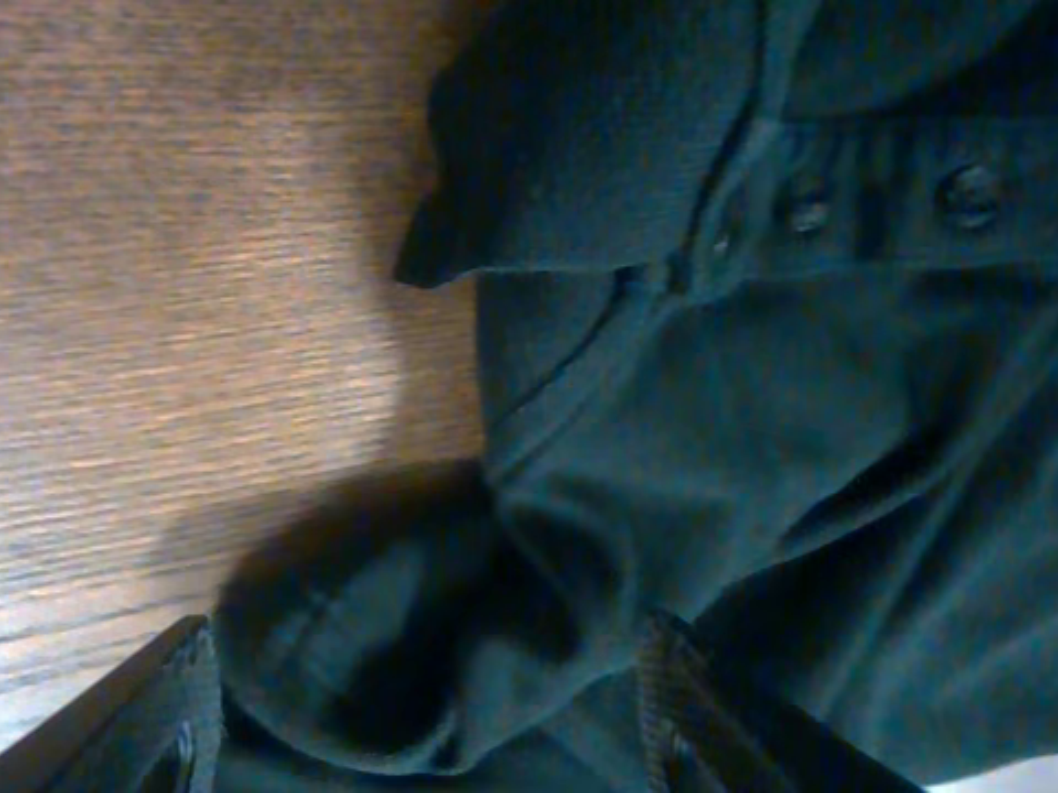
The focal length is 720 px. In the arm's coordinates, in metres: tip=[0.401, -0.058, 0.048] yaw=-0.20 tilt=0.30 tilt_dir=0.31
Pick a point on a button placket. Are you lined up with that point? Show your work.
Button placket: pixel (873, 199)
Going straight down, the gripper lands at: (356, 472)
Gap right in the image ≈ 0.098 m
Gap up in the image ≈ 0.057 m
Image right, in the arm's axes = (cos(yaw), sin(yaw)) = (cos(-0.20), sin(-0.20)) = (0.980, -0.199)
Image up, in the arm's axes = (-sin(yaw), cos(yaw)) = (0.199, 0.980)
Move = gap right * image right + gap up * image up = 0.098 * (0.980, -0.199) + 0.057 * (0.199, 0.980) = (0.107, 0.036) m
New position = tip + move = (0.401, -0.058) + (0.107, 0.036) = (0.508, -0.022) m
Length of the move = sqrt(0.107^2 + 0.036^2) = 0.113 m
Lined up (within 0.02 m)? 0.113 >= 0.02, so no
